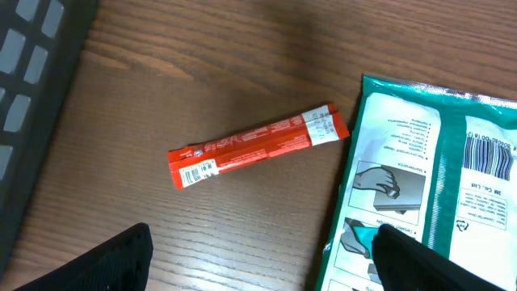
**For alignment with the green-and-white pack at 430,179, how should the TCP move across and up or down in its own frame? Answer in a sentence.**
To center the green-and-white pack at 430,179 on the tool axis, the gripper moves 13.1 cm to the right and 3.8 cm down.

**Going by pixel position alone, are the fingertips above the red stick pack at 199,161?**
No.

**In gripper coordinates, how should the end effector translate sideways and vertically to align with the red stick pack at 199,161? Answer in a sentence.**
To center the red stick pack at 199,161 on the tool axis, the gripper moves 5.2 cm to the left and 4.1 cm down.

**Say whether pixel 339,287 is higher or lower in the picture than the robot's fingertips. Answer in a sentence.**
Pixel 339,287 is lower in the picture.

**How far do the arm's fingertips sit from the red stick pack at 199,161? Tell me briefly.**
Around 14.5 cm to the red stick pack at 199,161.

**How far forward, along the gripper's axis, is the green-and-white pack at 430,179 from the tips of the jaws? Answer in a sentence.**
The green-and-white pack at 430,179 is 9.8 cm ahead.

